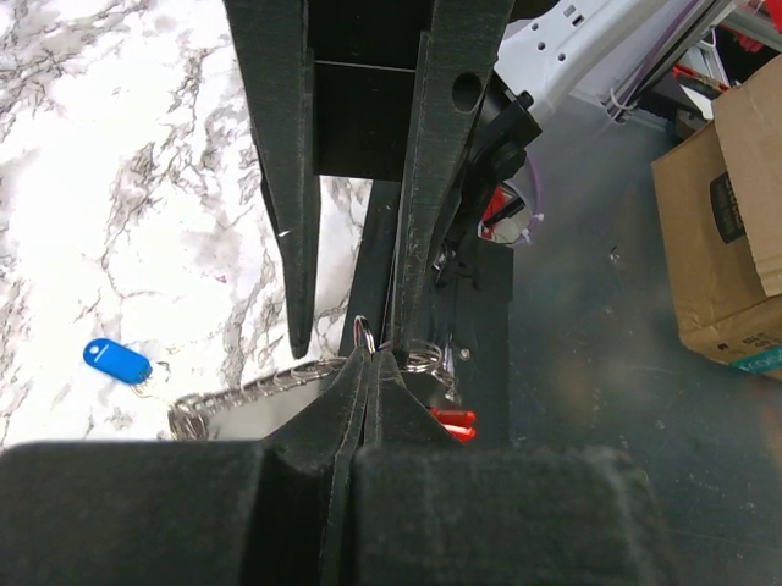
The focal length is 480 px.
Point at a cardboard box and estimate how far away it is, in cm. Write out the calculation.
Location: (717, 183)
Opposite edges: (717, 99), (717, 360)
Apparent size = 360 - 99 = 261 px
Physical size ~ 30.1 cm
Depth = focal length * physical size / apparent size = 480 * 30.1 / 261 = 55.4 cm
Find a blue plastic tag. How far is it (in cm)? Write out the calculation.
Location: (113, 359)
Opposite edges: (87, 346), (148, 376)
Apparent size = sqrt((148 - 87)**2 + (376 - 346)**2) = 68 px
Physical size ~ 4.9 cm
Depth = focal length * physical size / apparent size = 480 * 4.9 / 68 = 34.6 cm
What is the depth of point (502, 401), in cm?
43.1
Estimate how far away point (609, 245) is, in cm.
56.9
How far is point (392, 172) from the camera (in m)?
0.186
